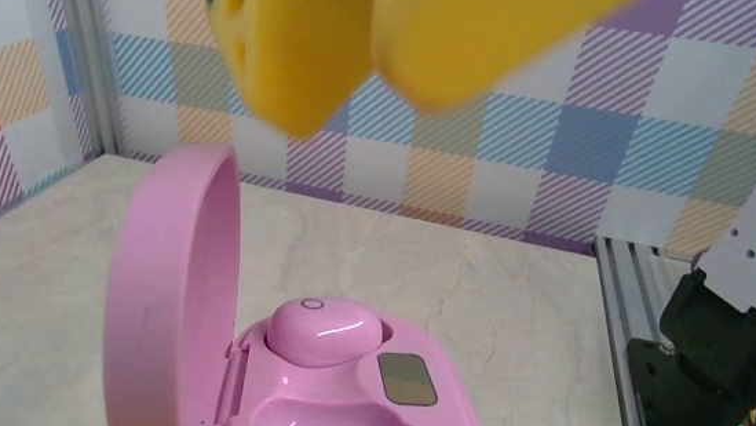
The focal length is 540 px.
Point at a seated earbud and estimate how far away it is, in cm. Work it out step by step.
Position in the image: (316, 332)
Endpoints: (267, 332), (383, 332)
Size in pixels = 383 - 267 = 116 px
Real size: about 2.1 cm
Depth = focal length * real size / size in pixels = 540 * 2.1 / 116 = 9.8 cm
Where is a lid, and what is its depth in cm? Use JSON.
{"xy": [171, 295], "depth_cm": 5.4}
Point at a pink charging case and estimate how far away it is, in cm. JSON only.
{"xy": [333, 412], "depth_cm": 8.3}
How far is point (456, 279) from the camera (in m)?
0.62
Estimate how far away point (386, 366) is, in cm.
9.2
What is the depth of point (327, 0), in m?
0.10
